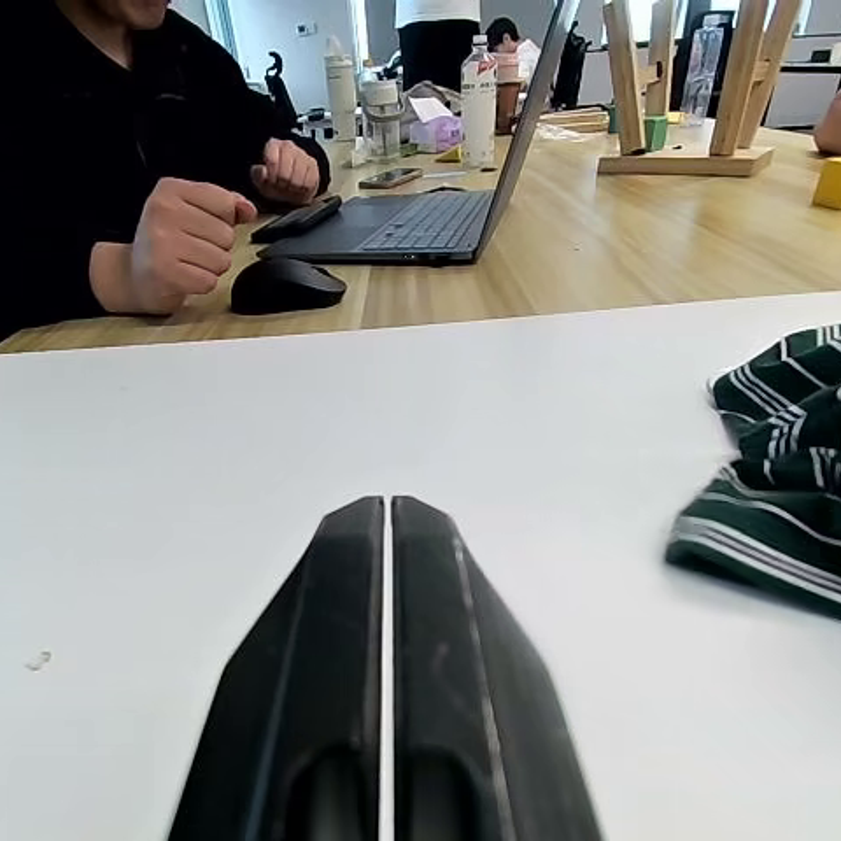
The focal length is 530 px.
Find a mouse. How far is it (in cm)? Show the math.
Pixel: (289, 286)
Edge pixels: (231, 289), (338, 279)
Apparent size = √((338 - 231)² + (289 - 279)²) = 107 px
Actual size ≈ 8.8 cm
Depth = focal length · actual size / apparent size = 530 · 8.8 / 107 = 43.6 cm
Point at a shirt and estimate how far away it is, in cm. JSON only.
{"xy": [822, 475], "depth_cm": 18.0}
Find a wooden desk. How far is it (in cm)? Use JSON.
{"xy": [621, 246], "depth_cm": 46.6}
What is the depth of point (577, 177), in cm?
70.6
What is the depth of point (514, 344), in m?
0.316
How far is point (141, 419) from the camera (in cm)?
29.0
